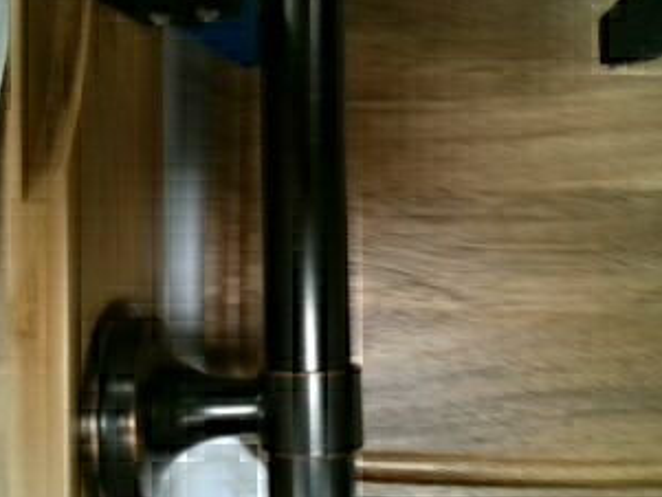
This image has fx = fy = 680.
Query: distance camera the spot at (438, 473)
Result: Seen from the camera, the spot at (438, 473) lies at a depth of 23 centimeters.
Query: distance camera the spot at (579, 62)
Result: Seen from the camera, the spot at (579, 62) lies at a depth of 24 centimeters.
Query: distance camera the spot at (454, 476)
Result: Seen from the camera, the spot at (454, 476) lies at a depth of 23 centimeters.
Query: distance camera the spot at (493, 179)
Result: Seen from the camera, the spot at (493, 179) lies at a depth of 24 centimeters.
Query: distance camera the spot at (520, 462)
Result: Seen from the camera, the spot at (520, 462) lies at a depth of 23 centimeters.
